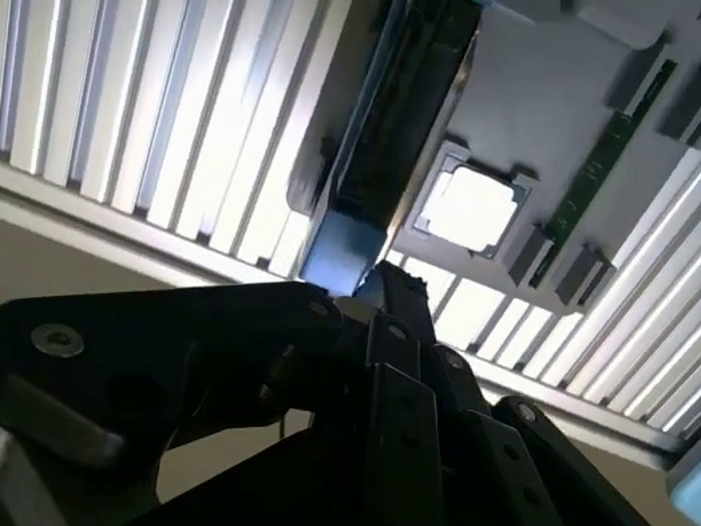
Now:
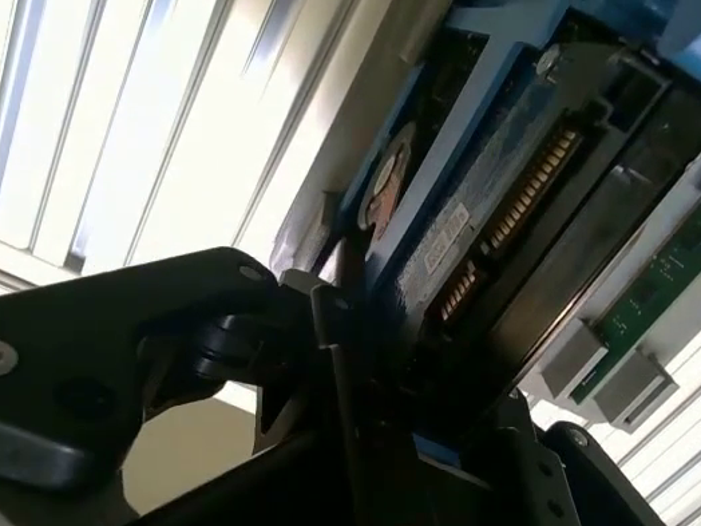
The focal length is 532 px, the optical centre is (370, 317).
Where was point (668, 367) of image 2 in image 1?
[614, 262]
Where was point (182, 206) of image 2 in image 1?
[218, 159]
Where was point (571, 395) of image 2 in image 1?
[530, 283]
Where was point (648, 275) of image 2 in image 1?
[579, 179]
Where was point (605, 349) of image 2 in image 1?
[551, 242]
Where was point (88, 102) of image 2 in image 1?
[147, 85]
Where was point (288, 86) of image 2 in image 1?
[289, 59]
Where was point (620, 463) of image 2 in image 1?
[589, 354]
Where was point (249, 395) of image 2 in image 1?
hidden
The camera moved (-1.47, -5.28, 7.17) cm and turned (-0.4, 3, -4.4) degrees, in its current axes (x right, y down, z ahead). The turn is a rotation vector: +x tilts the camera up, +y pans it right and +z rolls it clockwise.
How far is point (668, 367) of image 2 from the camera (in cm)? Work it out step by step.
In image 1: (614, 262)
Lens distortion: small
Without the rotation = (614, 262) rotated by (0.4, -3, 4.4) degrees = (585, 277)
Parallax in y = 277 − 367 = -90 px
Pixels from centre = 277 − 317 = -40 px
Depth = (focal length × move down − pixels from centre × move ahead) ÷ parallax = (532 × (-5.28) − (-40) × 7.17) ÷ (-90) = (-2808.96 − (-286.8)) ÷ (-90) = -2522.16 ÷ (-90) = 28.0 cm
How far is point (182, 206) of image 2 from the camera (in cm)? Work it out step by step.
In image 1: (218, 159)
Lens distortion: small
Without the rotation = (218, 159) rotated by (0.4, -3, 4.4) degrees = (200, 140)
Parallax in y = 140 − 206 = -66 px
Pixels from centre = 140 − 317 = -177 px
Depth = (focal length × move down − pixels from centre × move ahead) ÷ parallax = (532 × (-5.28) − (-177) × 7.17) ÷ (-66) = (-2808.96 − (-1269.09)) ÷ (-66) = -1539.87 ÷ (-66) = 23.3 cm
